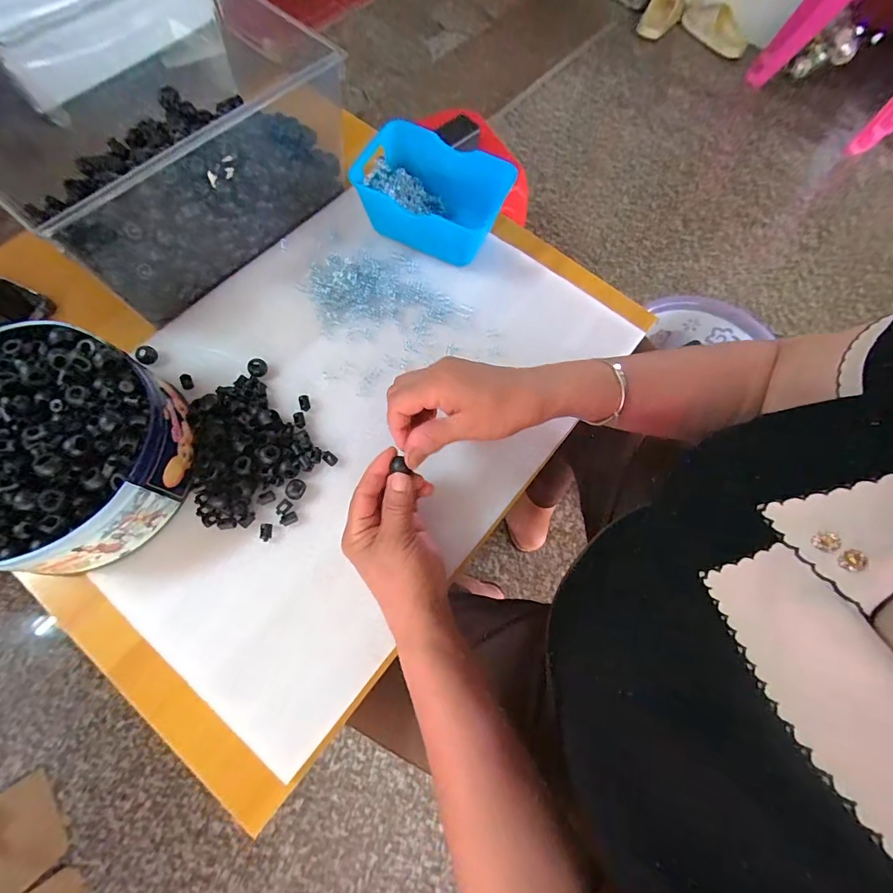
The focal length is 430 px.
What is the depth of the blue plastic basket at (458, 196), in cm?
45.9
